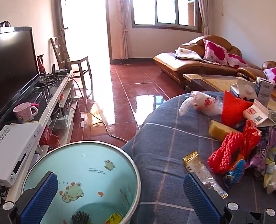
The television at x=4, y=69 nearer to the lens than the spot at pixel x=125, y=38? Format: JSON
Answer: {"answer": true}
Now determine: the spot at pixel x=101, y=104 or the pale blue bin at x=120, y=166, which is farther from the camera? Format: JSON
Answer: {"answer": "spot at pixel x=101, y=104"}
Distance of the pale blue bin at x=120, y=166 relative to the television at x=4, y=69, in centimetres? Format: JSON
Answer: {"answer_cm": 82.2}
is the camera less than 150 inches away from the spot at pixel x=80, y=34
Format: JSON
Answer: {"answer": true}
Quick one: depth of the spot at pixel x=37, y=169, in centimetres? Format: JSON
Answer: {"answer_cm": 25.5}
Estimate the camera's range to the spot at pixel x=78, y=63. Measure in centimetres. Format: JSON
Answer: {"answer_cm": 210.0}
